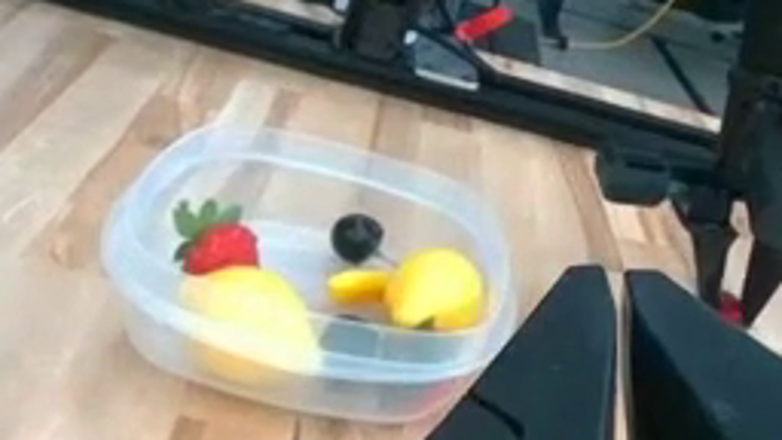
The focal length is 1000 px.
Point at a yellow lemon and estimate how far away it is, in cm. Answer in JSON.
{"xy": [255, 343], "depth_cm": 37.2}
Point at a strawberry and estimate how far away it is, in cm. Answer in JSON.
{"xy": [221, 245], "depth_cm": 41.8}
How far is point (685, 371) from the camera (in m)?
0.080
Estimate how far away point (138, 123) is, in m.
0.590
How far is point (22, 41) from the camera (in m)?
0.643
